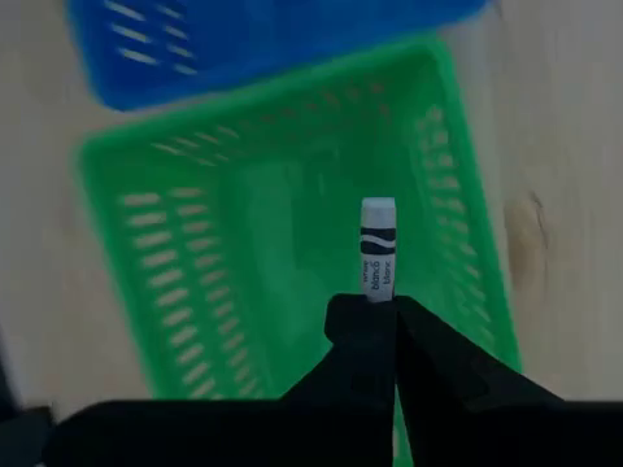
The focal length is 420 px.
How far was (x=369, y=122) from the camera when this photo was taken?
0.161 m

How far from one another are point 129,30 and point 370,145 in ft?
0.294

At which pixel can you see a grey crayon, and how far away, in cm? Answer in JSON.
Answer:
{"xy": [379, 247], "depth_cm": 9.8}

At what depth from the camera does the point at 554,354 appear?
0.538 feet

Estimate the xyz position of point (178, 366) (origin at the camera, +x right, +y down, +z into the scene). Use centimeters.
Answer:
(-4.3, 4.4, 14.5)

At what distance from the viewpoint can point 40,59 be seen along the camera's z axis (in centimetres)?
19.0

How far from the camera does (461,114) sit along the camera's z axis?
106 millimetres

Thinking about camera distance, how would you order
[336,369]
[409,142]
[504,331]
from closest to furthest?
[336,369]
[504,331]
[409,142]

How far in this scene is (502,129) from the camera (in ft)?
0.510

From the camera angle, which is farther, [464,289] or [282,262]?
[282,262]

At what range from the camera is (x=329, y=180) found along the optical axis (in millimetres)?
172

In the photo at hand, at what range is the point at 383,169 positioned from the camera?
16.7 centimetres

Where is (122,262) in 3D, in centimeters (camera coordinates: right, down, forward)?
(-5.6, 0.9, 13.4)

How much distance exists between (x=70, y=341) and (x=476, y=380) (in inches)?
8.09

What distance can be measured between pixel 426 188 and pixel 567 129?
5.8 centimetres

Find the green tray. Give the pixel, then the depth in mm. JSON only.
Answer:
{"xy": [262, 271], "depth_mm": 183}

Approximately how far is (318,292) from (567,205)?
10.5cm

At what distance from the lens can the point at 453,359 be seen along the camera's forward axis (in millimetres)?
67

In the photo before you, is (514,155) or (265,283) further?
(265,283)
